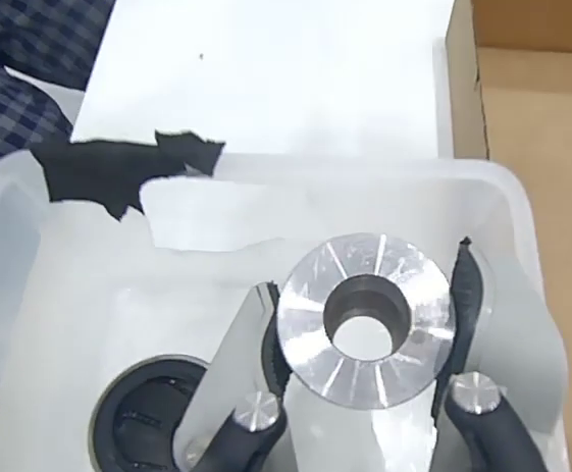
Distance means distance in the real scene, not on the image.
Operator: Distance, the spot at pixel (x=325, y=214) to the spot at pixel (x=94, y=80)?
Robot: roughly 22.4 cm
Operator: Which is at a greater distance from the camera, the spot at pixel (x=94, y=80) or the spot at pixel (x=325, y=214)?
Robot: the spot at pixel (x=94, y=80)
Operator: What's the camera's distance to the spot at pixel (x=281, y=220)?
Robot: roughly 21.2 cm
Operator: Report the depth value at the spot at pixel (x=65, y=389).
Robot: roughly 24.6 cm
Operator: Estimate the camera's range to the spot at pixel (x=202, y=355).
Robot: roughly 25.2 cm
